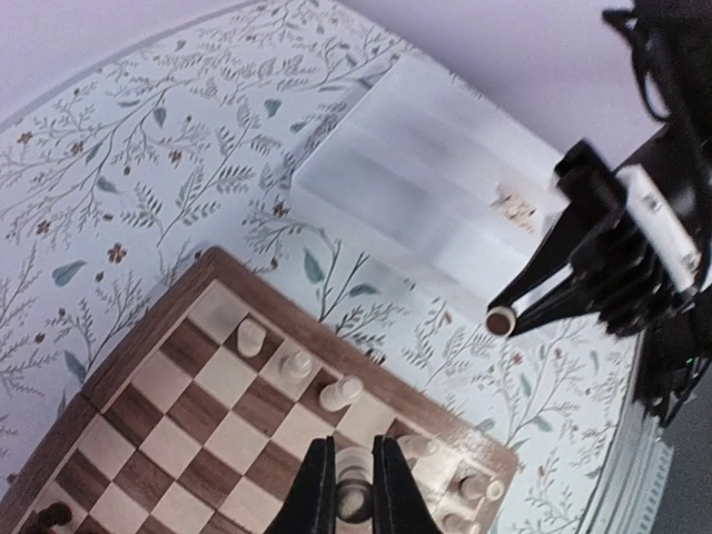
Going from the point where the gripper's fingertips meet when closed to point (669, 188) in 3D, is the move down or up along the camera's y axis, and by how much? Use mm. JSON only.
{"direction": "up", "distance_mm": 87}

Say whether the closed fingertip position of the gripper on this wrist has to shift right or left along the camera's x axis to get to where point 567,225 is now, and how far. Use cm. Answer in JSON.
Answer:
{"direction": "right", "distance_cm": 10.7}

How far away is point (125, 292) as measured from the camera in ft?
0.824

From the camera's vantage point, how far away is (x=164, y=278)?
265mm

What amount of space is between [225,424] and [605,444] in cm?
36.4

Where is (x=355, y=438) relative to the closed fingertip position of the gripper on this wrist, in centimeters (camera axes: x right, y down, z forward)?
(0.1, 6.4, 13.6)

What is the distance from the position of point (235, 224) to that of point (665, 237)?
0.943 ft

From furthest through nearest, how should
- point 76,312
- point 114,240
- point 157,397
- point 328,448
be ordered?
point 114,240 > point 76,312 > point 157,397 > point 328,448

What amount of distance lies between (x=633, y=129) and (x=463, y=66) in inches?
11.15

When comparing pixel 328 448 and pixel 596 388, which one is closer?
pixel 328 448

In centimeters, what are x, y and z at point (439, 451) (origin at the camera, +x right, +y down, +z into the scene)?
(6.1, 13.3, 23.9)

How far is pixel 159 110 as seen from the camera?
33.2 centimetres

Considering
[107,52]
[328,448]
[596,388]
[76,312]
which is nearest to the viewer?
[328,448]

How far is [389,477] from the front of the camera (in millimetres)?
70

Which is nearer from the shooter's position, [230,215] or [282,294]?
[282,294]

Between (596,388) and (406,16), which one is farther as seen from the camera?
(406,16)

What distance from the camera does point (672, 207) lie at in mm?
138

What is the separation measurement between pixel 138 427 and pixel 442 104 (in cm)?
44.5

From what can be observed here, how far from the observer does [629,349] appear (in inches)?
14.39

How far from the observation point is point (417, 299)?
317 millimetres

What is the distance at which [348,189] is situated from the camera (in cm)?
34.6

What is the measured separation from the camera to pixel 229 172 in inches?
12.66

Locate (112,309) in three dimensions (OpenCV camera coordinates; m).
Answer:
(-0.179, 0.036, 0.243)

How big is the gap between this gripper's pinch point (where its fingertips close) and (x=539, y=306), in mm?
142

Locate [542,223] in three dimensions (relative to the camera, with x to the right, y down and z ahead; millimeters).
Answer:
(219, -45, 401)

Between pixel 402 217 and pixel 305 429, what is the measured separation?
0.208m

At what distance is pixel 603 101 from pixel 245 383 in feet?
1.867
